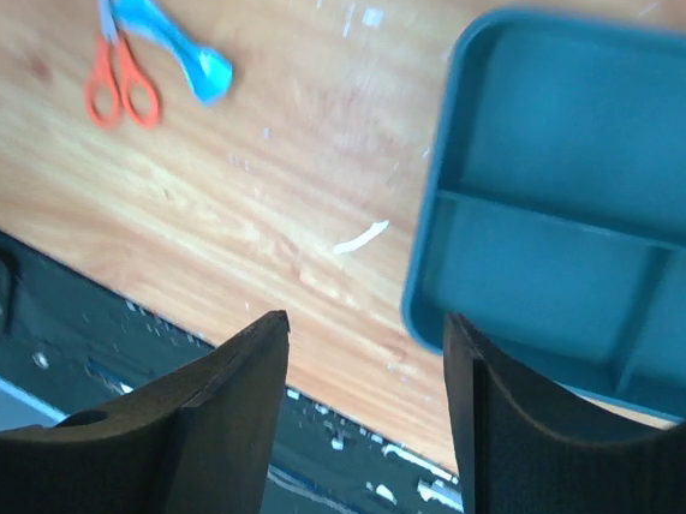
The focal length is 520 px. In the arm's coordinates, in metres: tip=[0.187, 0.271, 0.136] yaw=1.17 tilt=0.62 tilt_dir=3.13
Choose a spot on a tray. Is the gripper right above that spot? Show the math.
Tray: at (660, 221)
Where the gripper would land: (425, 243)
Offset right in the picture ≈ 0.103 m
Offset up in the picture ≈ 0.011 m
Picture right, in the arm's axes = (cos(yaw), sin(yaw)) = (cos(1.17), sin(1.17)) = (0.390, 0.921)
Picture up, in the arm's axes = (-sin(yaw), cos(yaw)) = (-0.921, 0.390)
Move = offset right × picture right + offset up × picture up = 0.103 × (0.390, 0.921) + 0.011 × (-0.921, 0.390) = (0.030, 0.099) m
New position = tip + move = (0.187, 0.271) + (0.030, 0.099) = (0.217, 0.370) m
Length of the move = √(0.030² + 0.099²) = 0.103 m
Lined up (within 0.02 m)? 0.103 ≥ 0.02, so no
